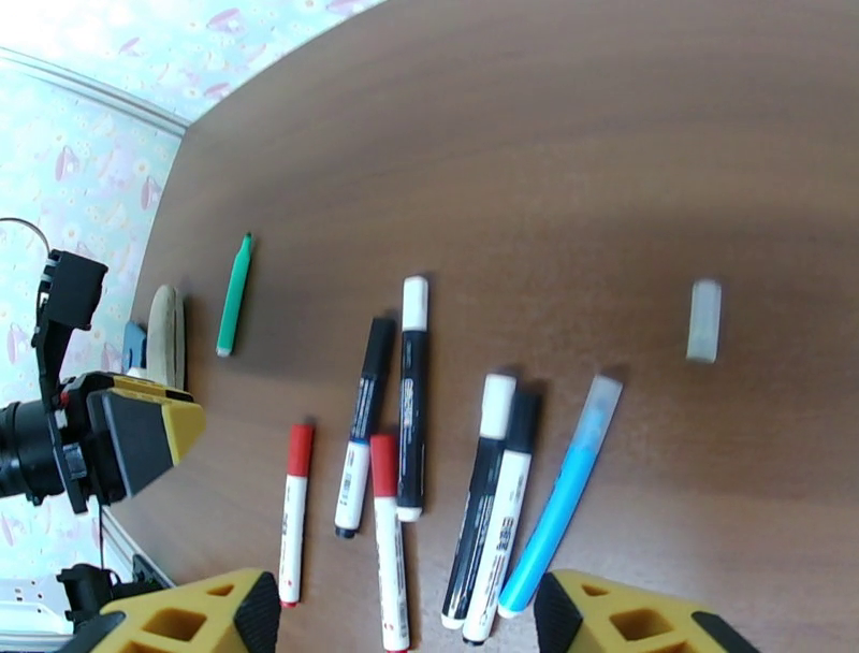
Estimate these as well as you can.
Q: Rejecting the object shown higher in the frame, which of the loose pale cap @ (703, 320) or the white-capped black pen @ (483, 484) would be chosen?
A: The white-capped black pen
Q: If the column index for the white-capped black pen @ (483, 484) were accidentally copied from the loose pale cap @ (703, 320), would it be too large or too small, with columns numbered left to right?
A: Too large
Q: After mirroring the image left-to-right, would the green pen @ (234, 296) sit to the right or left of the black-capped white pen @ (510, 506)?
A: Right
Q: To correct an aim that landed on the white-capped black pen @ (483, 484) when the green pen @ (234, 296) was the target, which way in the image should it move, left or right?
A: Left
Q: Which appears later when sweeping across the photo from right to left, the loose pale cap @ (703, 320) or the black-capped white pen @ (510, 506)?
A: The black-capped white pen
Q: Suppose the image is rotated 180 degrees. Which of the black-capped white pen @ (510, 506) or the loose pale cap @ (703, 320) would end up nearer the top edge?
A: The black-capped white pen
